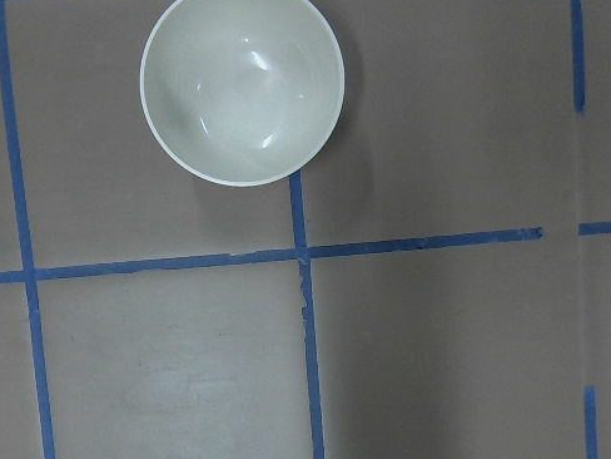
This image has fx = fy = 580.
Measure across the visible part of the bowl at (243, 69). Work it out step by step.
True size ≈ 15.2 cm
Edge pixels: (140, 88), (343, 88)
Size in pixels = 343 − 140 = 203 px
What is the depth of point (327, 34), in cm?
43.2
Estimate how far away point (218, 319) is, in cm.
51.0
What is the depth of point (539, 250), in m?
0.499
